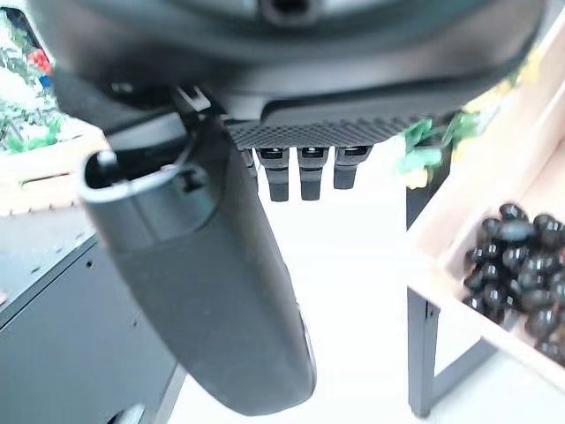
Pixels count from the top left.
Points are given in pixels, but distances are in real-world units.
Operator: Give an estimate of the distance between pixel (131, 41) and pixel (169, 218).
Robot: 1.2 inches
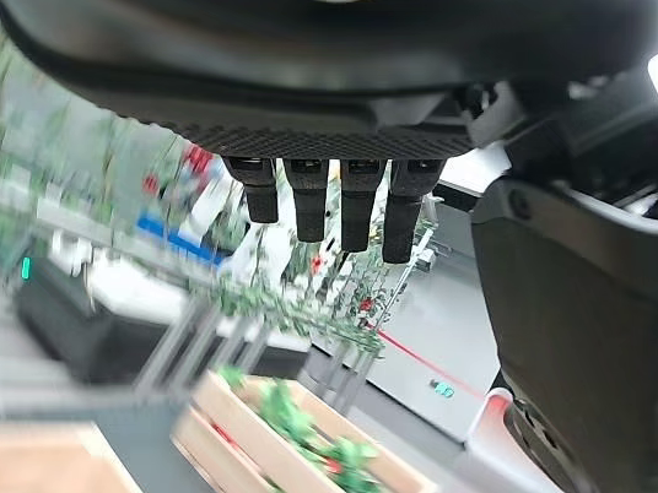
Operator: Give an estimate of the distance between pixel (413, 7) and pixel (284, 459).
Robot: 25.1 inches
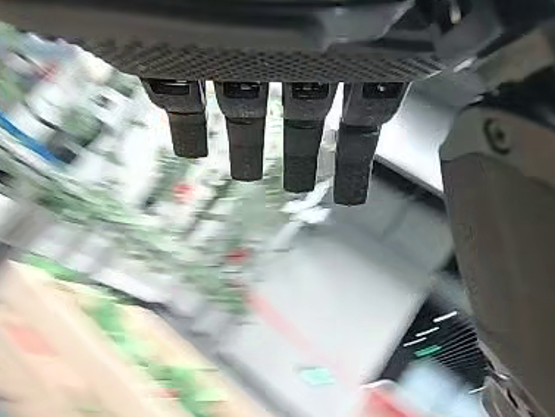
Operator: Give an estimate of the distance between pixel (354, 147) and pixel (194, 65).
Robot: 3.3 inches
